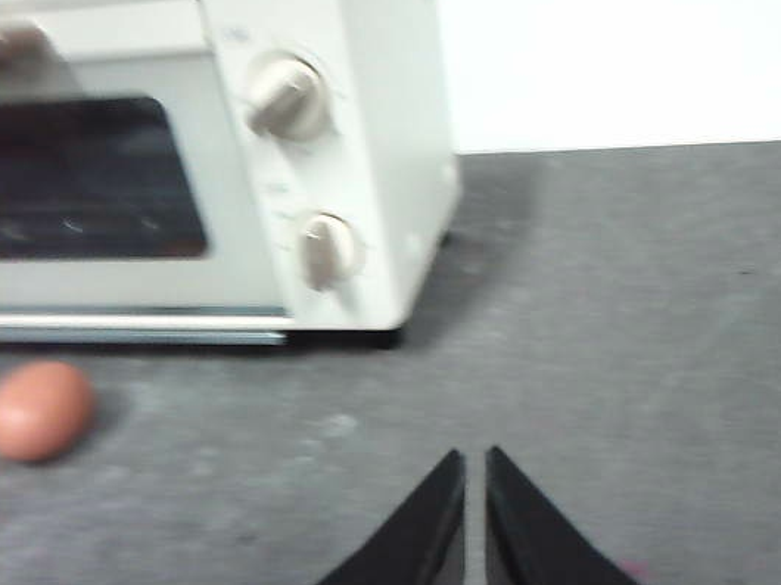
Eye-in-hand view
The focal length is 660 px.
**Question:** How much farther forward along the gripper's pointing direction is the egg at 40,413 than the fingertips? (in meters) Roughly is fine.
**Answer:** Estimated 0.18 meters.

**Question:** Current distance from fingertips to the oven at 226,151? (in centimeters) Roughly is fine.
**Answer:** It measures 26 centimeters.

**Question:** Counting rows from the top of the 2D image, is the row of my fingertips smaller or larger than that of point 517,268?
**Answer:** The row number is larger for the fingertips.

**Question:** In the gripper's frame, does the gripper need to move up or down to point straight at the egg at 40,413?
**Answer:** Move down.

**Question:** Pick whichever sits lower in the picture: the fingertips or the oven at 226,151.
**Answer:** The fingertips are lower in the picture.

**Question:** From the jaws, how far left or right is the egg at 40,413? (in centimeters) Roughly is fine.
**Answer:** 21 centimeters to the left.

